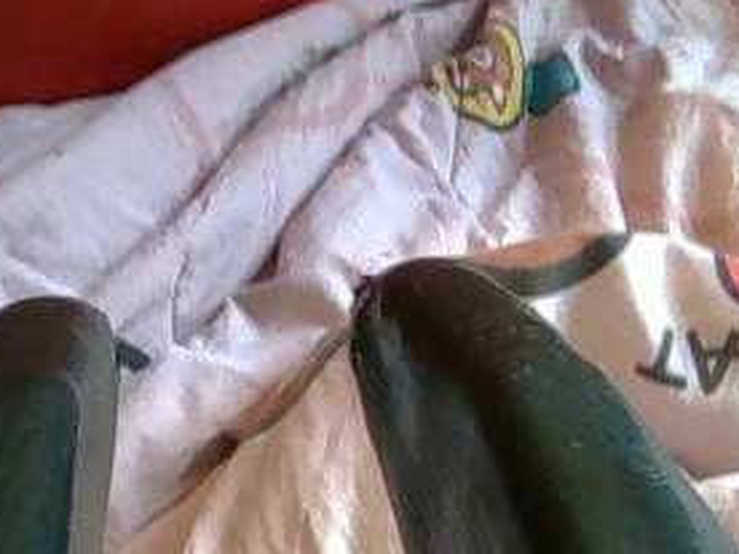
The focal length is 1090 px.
Is the distance from the camera to the spot at pixel [654, 33] smaller than the distance from the camera to the spot at pixel [528, 523]? Answer: no
what depth is the spot at pixel [376, 73] at Answer: 56.5 cm
Can you measure the spot at pixel [528, 523] to the spot at pixel [654, 33]? Answer: 58.9 cm
Can you estimate how far the spot at pixel [137, 346] is from the spot at pixel [520, 25]? Answer: 31.2 cm
Say whether the spot at pixel [137, 346] is located less than 79 cm from the camera that shot this. Answer: yes
